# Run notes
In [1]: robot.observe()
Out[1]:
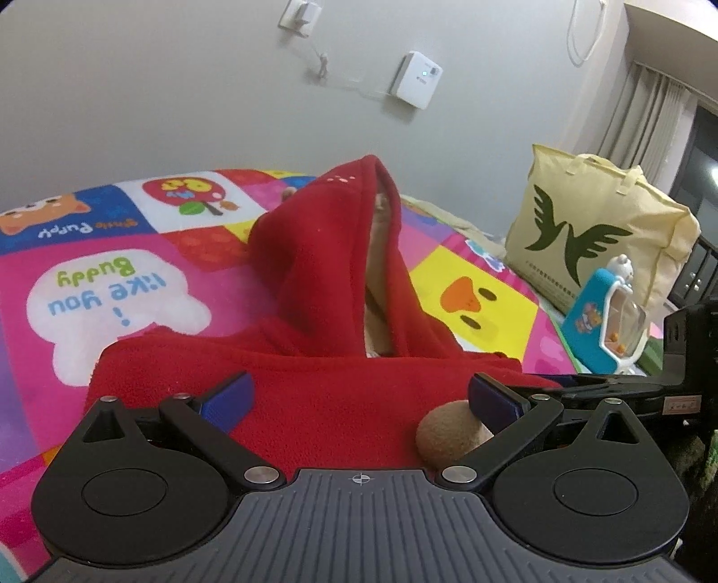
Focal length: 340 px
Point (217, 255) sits 32 centimetres from the camera.
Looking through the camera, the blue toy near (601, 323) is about 50 centimetres away.
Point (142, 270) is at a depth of 25 centimetres.
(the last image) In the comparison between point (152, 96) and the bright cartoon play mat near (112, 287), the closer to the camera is the bright cartoon play mat near (112, 287).
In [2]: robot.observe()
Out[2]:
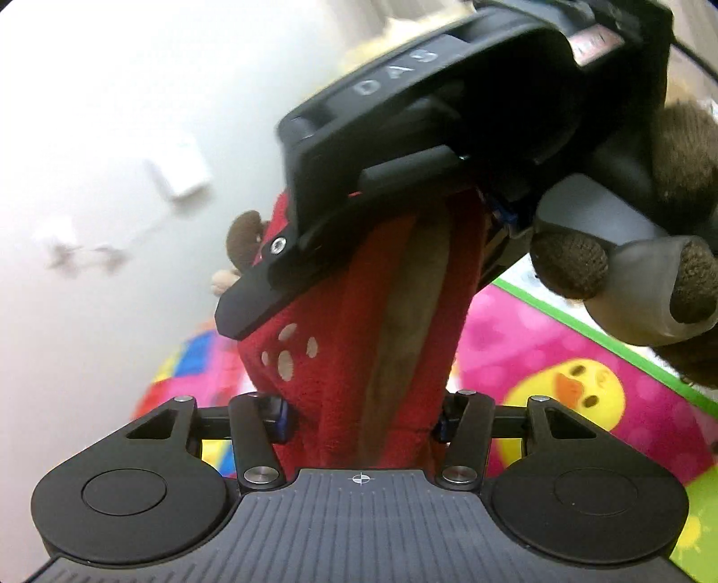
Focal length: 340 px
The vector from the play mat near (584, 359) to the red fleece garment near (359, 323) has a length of 26 centimetres.
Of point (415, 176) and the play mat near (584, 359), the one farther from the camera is the play mat near (584, 359).
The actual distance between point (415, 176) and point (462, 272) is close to 4 centimetres.
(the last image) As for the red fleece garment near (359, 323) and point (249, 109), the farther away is point (249, 109).
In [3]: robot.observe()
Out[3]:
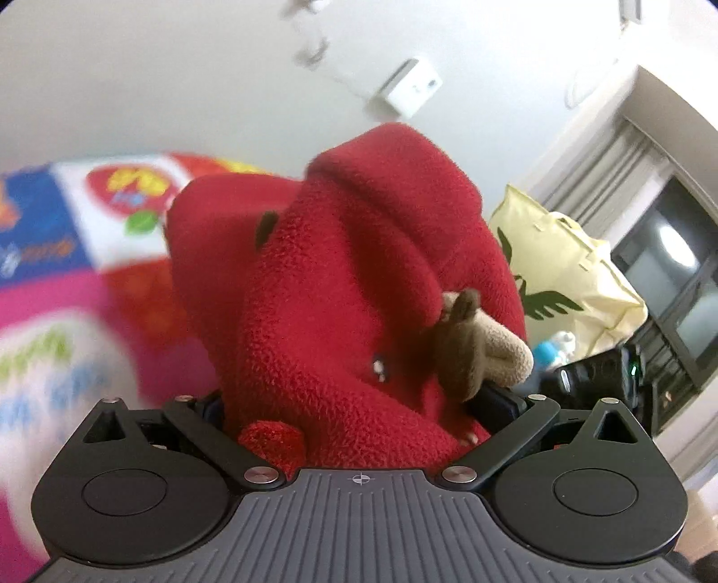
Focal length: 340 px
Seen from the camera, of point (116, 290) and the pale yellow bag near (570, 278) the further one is the pale yellow bag near (570, 278).
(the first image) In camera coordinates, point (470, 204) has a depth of 138 centimetres.
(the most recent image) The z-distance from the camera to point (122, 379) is 18 centimetres.
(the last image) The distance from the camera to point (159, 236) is 31 centimetres.
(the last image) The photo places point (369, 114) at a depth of 83 centimetres.
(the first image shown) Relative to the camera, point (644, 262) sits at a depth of 55 centimetres.
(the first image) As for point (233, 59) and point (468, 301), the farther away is point (233, 59).
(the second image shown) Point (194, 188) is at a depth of 86 centimetres.
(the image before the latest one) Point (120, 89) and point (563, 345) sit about 117 centimetres from each other.
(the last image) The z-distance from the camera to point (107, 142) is 48 centimetres.
